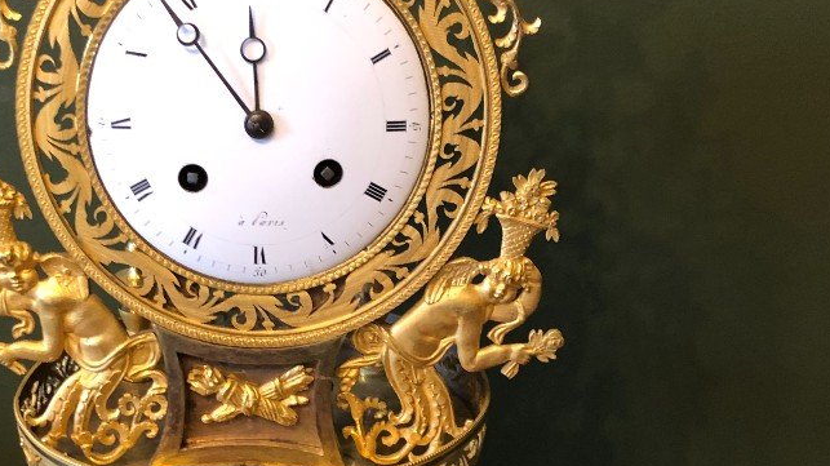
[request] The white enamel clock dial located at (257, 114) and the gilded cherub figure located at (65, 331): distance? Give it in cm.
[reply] Approximately 8.6 centimetres.
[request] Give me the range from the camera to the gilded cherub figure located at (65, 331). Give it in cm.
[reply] Approximately 41.8 centimetres.
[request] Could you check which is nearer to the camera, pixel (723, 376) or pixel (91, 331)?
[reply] Pixel (91, 331).
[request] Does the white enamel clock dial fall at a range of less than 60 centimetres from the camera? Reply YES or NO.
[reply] YES.
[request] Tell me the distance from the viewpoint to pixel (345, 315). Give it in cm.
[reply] Approximately 41.2 centimetres.
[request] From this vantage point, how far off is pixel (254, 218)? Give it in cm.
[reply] Approximately 39.8 centimetres.
